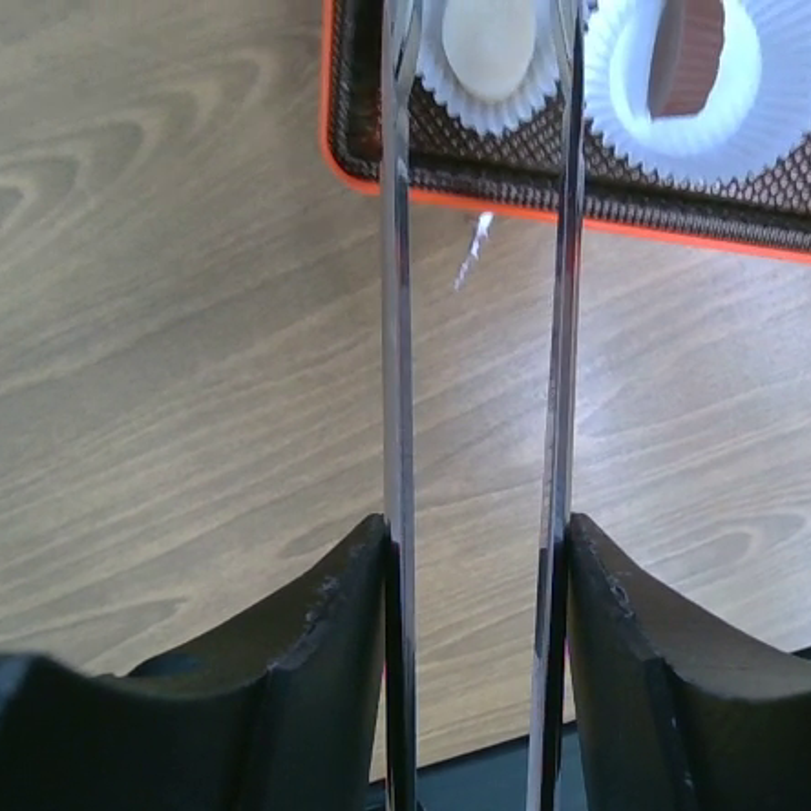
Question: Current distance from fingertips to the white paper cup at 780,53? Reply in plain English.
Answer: The gap between the jaw tips and the white paper cup at 780,53 is about 168 millimeters.

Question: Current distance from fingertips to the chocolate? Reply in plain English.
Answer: The gap between the jaw tips and the chocolate is about 159 millimeters.

